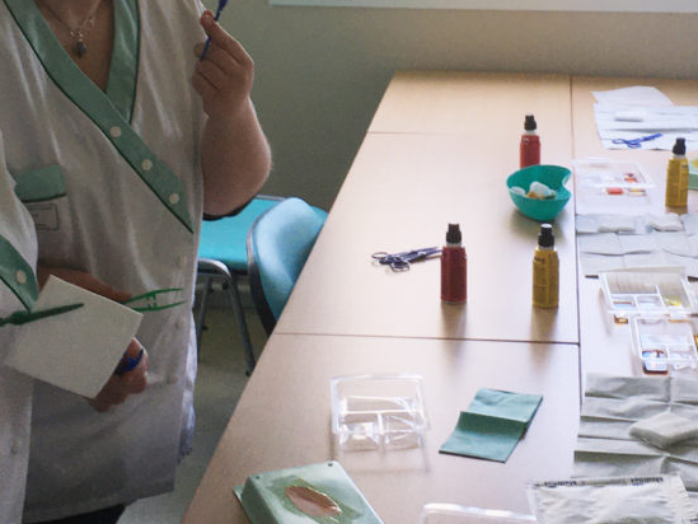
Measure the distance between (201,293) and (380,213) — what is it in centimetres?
97

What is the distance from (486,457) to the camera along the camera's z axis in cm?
167

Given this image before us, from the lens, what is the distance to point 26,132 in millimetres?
1830

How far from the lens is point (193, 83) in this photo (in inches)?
76.6

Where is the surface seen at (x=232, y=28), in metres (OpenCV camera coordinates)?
(-0.40, -0.79, 4.20)

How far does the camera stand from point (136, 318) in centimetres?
153

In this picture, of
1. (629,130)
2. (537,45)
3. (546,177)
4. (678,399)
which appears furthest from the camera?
(537,45)

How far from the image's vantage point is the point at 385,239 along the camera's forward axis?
259cm

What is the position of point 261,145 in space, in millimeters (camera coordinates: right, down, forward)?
(-143, -190, 2007)

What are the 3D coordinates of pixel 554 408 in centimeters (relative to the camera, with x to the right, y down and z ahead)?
(31, 22, 181)

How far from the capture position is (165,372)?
6.45 feet

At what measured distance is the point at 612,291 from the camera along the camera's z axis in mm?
2248

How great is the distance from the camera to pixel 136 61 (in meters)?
1.92

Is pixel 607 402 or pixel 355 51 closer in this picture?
pixel 607 402

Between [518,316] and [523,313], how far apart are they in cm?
2

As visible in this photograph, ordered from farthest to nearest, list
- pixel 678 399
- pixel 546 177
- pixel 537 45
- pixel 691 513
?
pixel 537 45 > pixel 546 177 > pixel 678 399 > pixel 691 513

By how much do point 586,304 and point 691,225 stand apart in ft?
1.66

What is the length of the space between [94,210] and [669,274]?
3.59 ft

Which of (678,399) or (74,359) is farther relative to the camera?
(678,399)

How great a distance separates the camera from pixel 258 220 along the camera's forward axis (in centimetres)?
261

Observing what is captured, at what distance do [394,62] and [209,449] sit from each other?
1.52 metres

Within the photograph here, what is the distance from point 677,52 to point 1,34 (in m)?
2.74

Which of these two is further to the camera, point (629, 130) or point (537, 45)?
point (537, 45)
